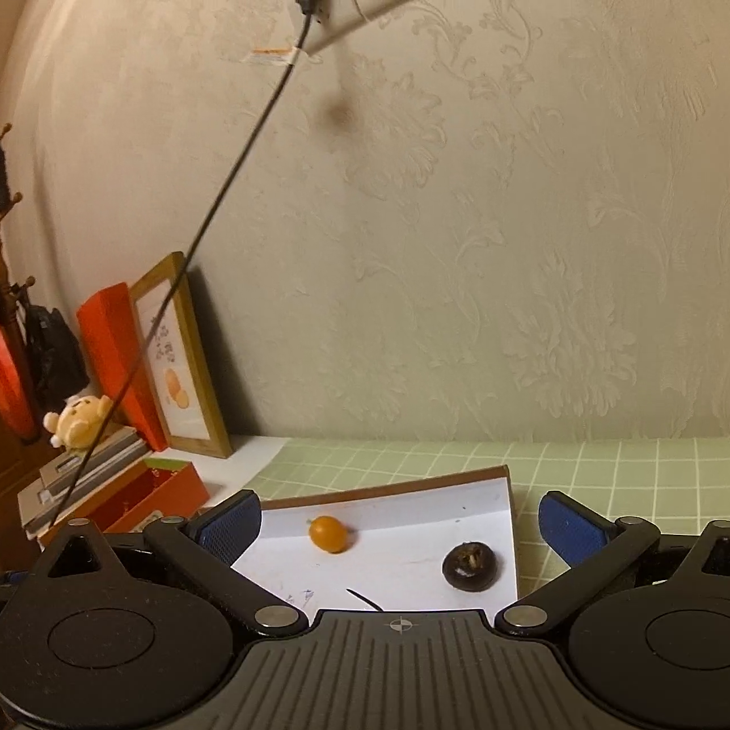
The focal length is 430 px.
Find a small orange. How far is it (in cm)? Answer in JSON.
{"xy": [327, 534], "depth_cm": 35.0}
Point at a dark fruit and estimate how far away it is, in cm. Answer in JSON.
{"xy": [469, 566], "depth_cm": 26.8}
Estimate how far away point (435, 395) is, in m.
0.490
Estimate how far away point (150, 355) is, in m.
0.714
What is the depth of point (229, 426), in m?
0.756
